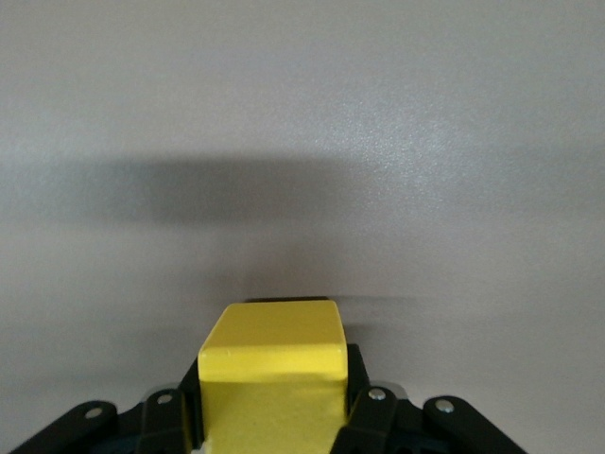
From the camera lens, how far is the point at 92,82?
0.158 m

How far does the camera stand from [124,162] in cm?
16.3

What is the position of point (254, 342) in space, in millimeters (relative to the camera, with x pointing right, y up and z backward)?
(-17, -40, -127)

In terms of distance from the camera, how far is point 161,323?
173 millimetres

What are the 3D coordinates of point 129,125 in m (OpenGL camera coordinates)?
(-0.078, 0.046, -0.161)

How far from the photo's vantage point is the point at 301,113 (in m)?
0.160

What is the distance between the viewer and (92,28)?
0.509 ft

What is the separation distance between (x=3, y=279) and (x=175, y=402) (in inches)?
4.81

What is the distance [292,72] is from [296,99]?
1.2 centimetres

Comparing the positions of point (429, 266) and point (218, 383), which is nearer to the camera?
point (218, 383)

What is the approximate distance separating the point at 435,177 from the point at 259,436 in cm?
12.5

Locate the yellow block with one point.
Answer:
(272, 364)

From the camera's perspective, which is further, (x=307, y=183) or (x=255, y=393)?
(x=307, y=183)

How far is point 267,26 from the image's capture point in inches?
6.09

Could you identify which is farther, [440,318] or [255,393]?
[440,318]

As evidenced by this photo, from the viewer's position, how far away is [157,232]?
16.7cm

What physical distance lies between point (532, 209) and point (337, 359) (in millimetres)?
115

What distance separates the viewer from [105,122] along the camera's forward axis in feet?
0.527
